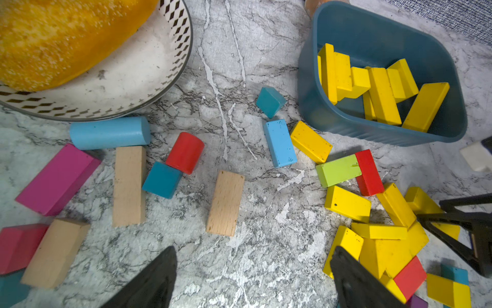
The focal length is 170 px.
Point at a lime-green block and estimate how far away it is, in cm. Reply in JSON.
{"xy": [335, 171], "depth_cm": 23.0}
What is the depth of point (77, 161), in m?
0.165
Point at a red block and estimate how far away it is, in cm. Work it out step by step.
Pixel: (188, 146)
Endpoints: (177, 169), (194, 136)
Span in pixels = √((194 - 177)² + (169 - 136)²) = 37 px
Actual span ≈ 3.7 cm
Depth = focal length · actual span / span in pixels = 170 · 3.7 / 37 = 17.0 cm
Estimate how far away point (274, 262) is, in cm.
20.2
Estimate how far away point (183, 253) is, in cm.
18.3
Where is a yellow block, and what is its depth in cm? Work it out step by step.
Pixel: (308, 141)
Endpoints: (293, 129), (327, 156)
Span in pixels = √((327 - 293)² + (156 - 129)²) = 43 px
Actual span ≈ 5.8 cm
Depth = focal length · actual span / span in pixels = 170 · 5.8 / 43 = 22.9 cm
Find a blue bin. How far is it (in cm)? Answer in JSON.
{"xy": [364, 35], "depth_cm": 26.3}
